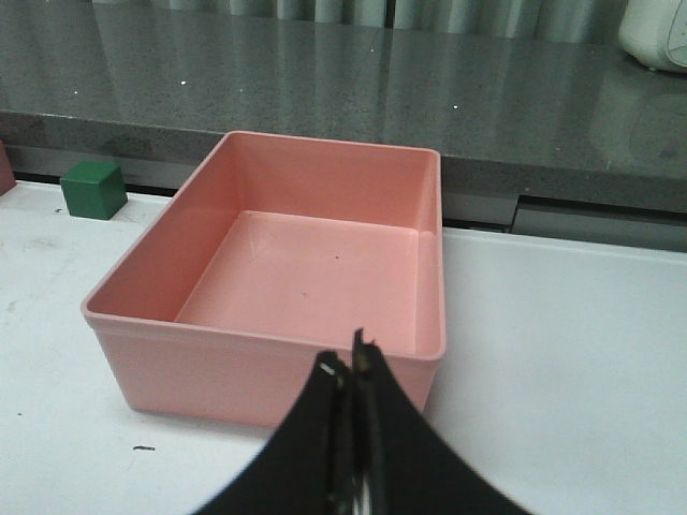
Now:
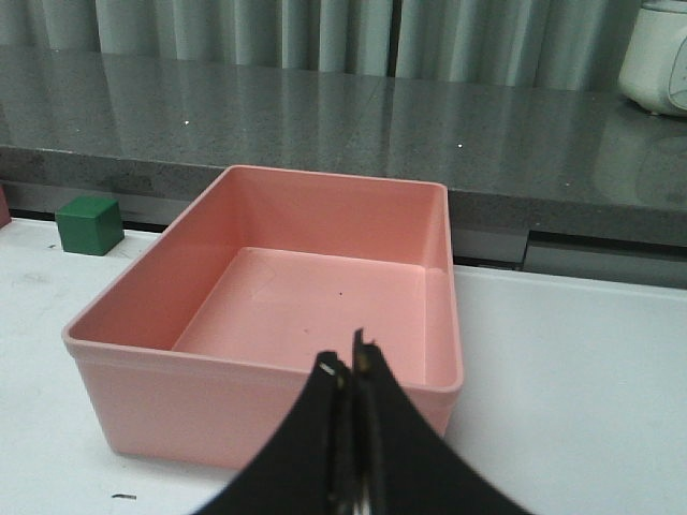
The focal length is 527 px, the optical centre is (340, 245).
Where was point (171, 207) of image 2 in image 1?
[171, 170]
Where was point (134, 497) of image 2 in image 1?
[153, 448]
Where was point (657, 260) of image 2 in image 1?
[641, 223]
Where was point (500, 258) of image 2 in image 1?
[491, 220]
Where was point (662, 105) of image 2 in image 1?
[660, 61]
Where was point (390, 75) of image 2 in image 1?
[388, 26]
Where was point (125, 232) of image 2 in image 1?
[127, 195]
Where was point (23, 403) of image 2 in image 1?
[44, 365]
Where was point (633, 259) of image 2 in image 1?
[618, 221]
